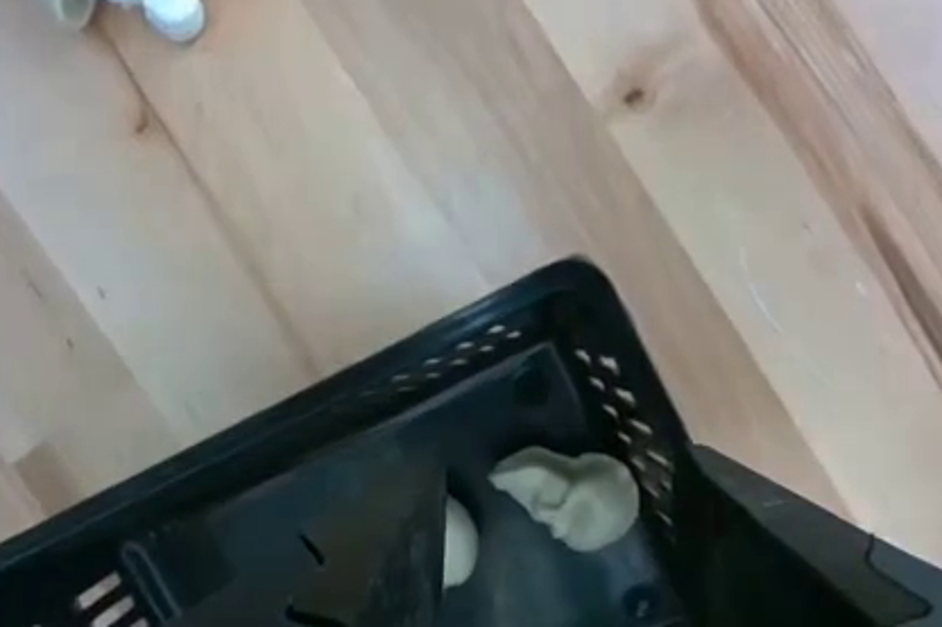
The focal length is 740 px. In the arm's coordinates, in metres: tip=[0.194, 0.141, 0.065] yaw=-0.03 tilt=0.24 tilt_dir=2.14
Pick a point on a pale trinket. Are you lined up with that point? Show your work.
Pale trinket: pixel (569, 501)
Where the gripper would land: (591, 398)
Error right in the image: about -0.004 m
Error up in the image: about -0.023 m
Image right, in the arm's axes = (cos(yaw), sin(yaw)) = (cos(-0.03), sin(-0.03)) = (1.000, -0.030)
Image up, in the arm's axes = (-sin(yaw), cos(yaw)) = (0.030, 1.000)
Move = error right * image right + error up * image up = -0.004 * (1.000, -0.030) + (-0.023) * (0.030, 1.000) = (-0.005, -0.023) m
New position = tip + move = (0.194, 0.141) + (-0.005, -0.023) = (0.189, 0.118) m
Distance to move = sqrt((-0.005)^2 + (-0.023)^2) = 0.024 m
Lined up (within 0.02 m)? 0.024 >= 0.02, so no
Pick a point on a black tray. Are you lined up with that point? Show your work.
Black tray: pixel (311, 413)
Where the gripper would land: (591, 398)
Error right in the image: about -0.048 m
Error up in the image: about 0.006 m (as if seen from straight overhead; perspective puts the point's pixel below the landing spot)
Image right, in the arm's axes = (cos(yaw), sin(yaw)) = (cos(-0.03), sin(-0.03)) = (1.000, -0.030)
Image up, in the arm's axes = (-sin(yaw), cos(yaw)) = (0.030, 1.000)
Move = error right * image right + error up * image up = -0.048 * (1.000, -0.030) + 0.006 * (0.030, 1.000) = (-0.048, 0.007) m
New position = tip + move = (0.194, 0.141) + (-0.048, 0.007) = (0.146, 0.148) m
Distance to move = sqrt((-0.048)^2 + 0.007^2) = 0.049 m
Lined up (within 0.02 m)? 0.049 >= 0.02, so no
